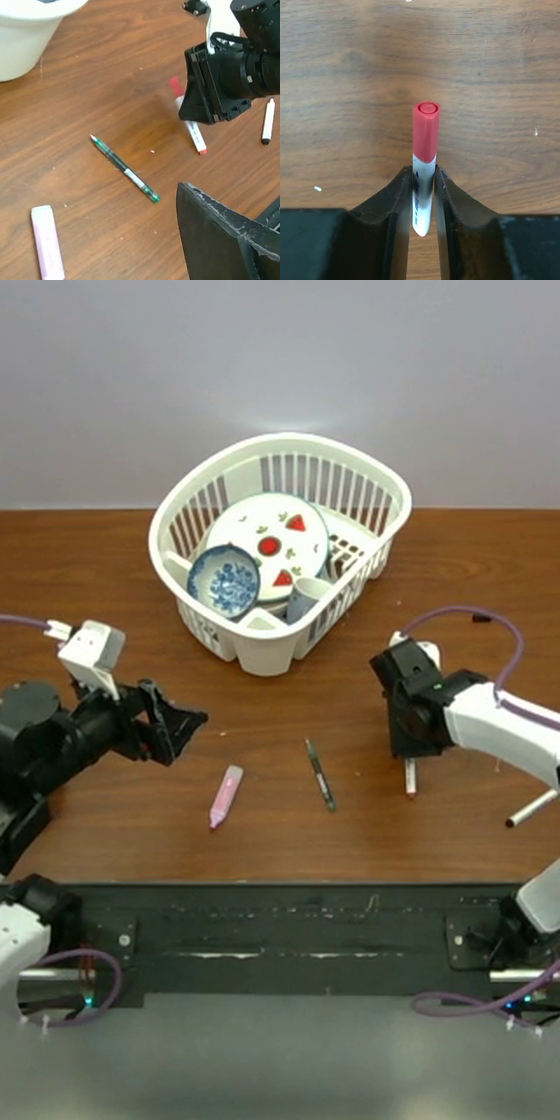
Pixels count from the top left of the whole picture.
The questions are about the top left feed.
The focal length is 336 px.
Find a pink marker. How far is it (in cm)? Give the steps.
Position in the image: (47, 254)
Endpoints: (38, 258), (60, 254)
Size in the image = sqrt((60 - 38)^2 + (258 - 254)^2) = 22 px
Physical size: about 2.3 cm
Depth = focal length * physical size / size in the image = 336 * 2.3 / 22 = 35.1 cm
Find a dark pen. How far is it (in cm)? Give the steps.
Position in the image: (123, 169)
Endpoints: (90, 135), (158, 201)
Size in the image = sqrt((158 - 90)^2 + (201 - 135)^2) = 95 px
Physical size: about 12.2 cm
Depth = focal length * physical size / size in the image = 336 * 12.2 / 95 = 43.1 cm
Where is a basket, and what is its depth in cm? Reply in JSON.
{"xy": [21, 45], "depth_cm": 34.4}
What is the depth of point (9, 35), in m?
0.318
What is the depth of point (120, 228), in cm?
40.5
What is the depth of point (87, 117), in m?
0.451
